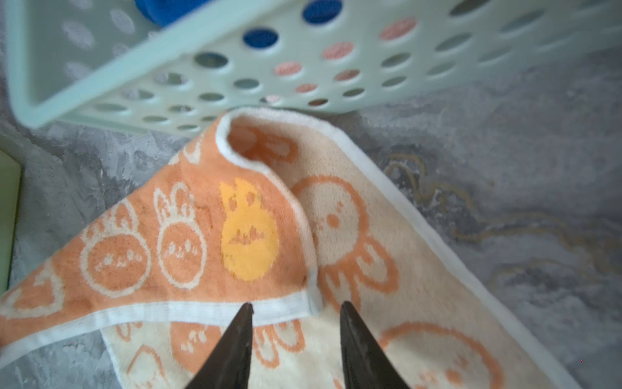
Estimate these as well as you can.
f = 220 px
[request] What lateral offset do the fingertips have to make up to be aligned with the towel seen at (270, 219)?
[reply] left by 1.2 cm
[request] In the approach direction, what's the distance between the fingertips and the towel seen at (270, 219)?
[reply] 3.7 cm
